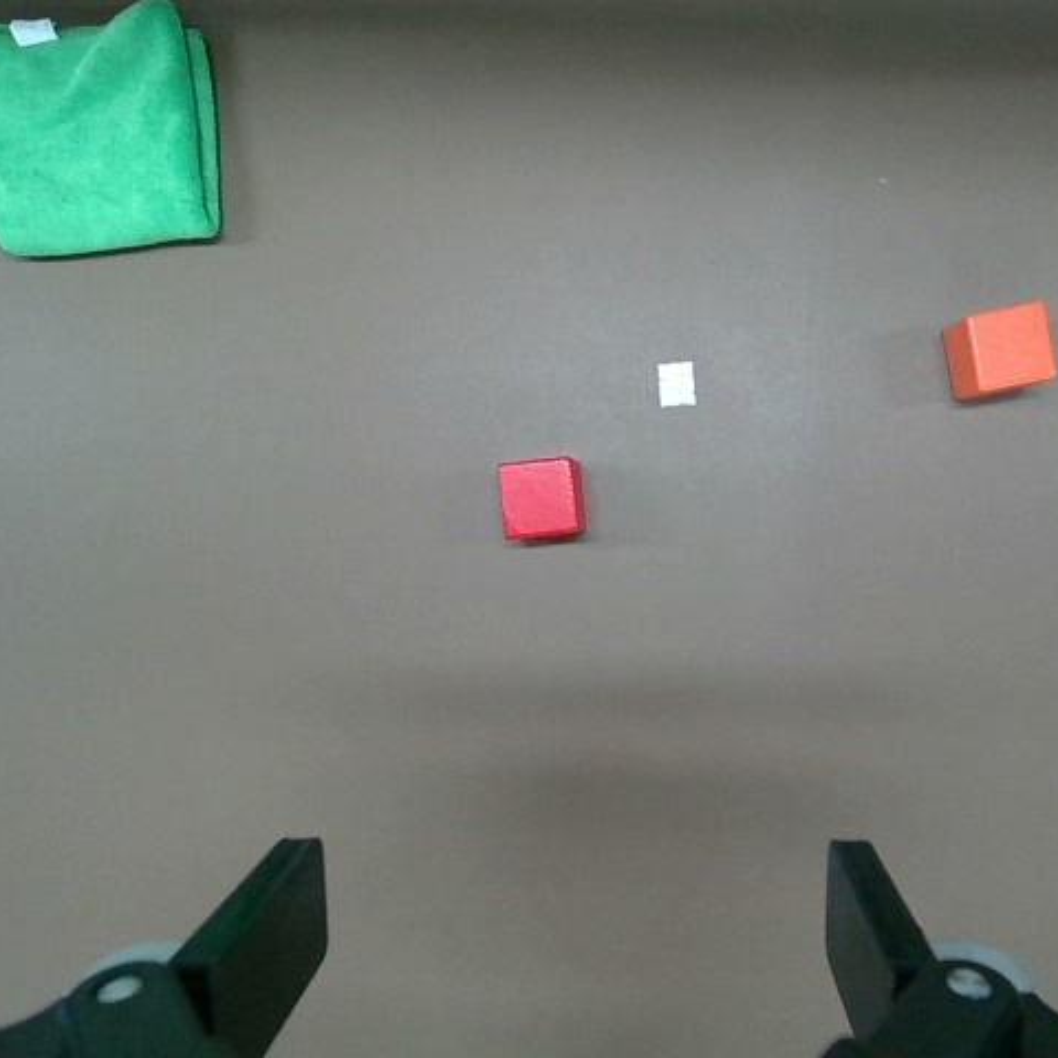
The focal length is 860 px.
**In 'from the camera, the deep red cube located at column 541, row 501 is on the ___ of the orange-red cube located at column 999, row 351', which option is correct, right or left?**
left

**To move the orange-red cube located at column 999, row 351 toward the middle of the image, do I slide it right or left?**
left

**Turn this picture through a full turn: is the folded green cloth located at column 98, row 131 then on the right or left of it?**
left

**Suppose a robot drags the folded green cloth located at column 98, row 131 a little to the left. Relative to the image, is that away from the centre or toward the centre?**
away from the centre

